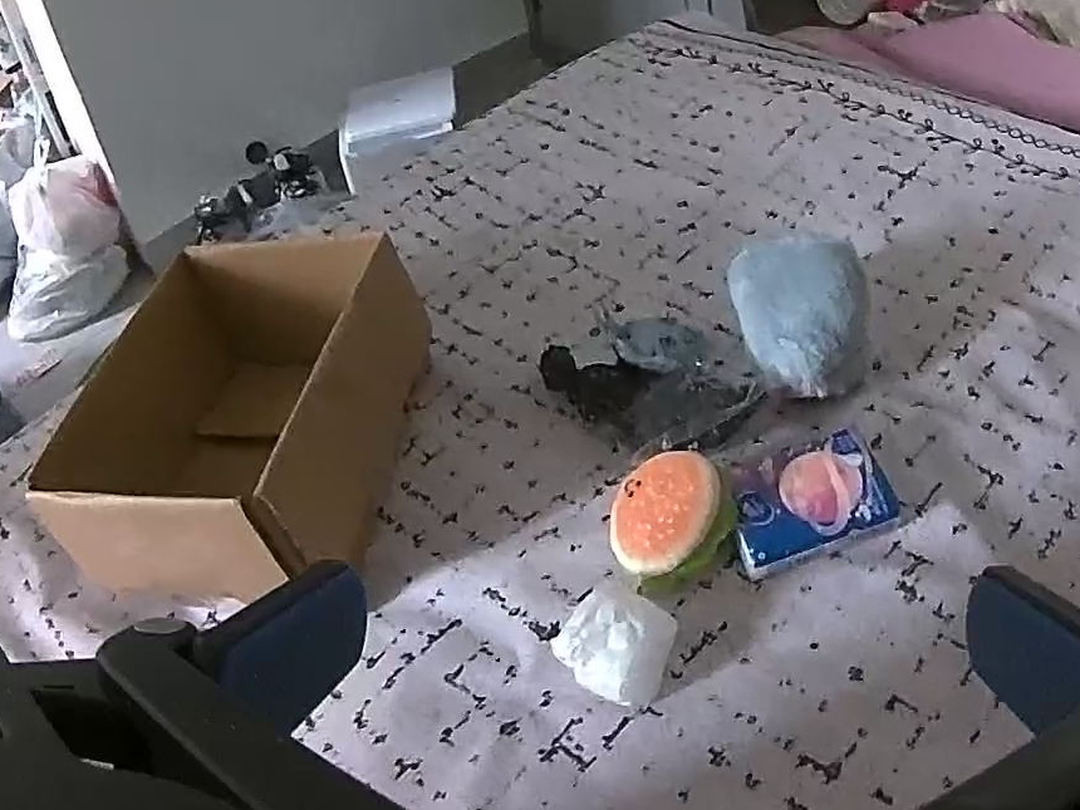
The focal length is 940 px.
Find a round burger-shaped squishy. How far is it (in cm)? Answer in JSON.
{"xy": [667, 514], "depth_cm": 40.0}
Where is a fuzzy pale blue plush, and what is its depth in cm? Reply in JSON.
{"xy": [799, 320], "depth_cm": 46.4}
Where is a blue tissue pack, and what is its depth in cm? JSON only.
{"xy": [816, 504], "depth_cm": 41.0}
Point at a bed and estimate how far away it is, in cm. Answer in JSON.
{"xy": [1075, 297], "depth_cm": 52.7}
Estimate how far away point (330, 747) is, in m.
0.375
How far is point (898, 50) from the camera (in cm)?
81.0
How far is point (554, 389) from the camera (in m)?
0.507
